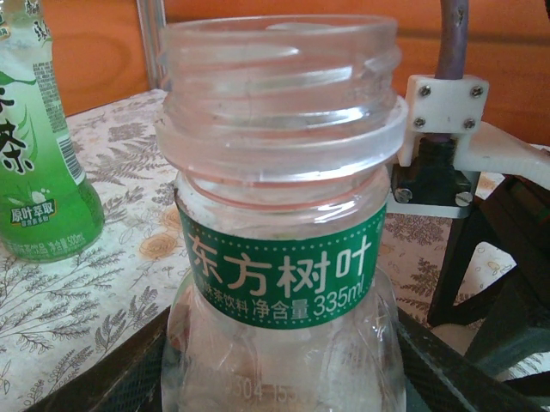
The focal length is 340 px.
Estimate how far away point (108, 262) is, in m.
0.238
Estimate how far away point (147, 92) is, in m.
0.640
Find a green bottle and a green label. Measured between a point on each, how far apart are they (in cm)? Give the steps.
Green bottle: at (52, 218), depth ≈ 21.8 cm
Green label: at (266, 283), depth ≈ 6.5 cm
Offset in the image plane ≈ 14.5 cm
Depth offset = 21.8 − 6.5 = 15.3 cm
Total distance = √(offset in the image plane² + depth offset²) = √(14.5² + 15.3²) = 21.1 cm
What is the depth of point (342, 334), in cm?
7.6
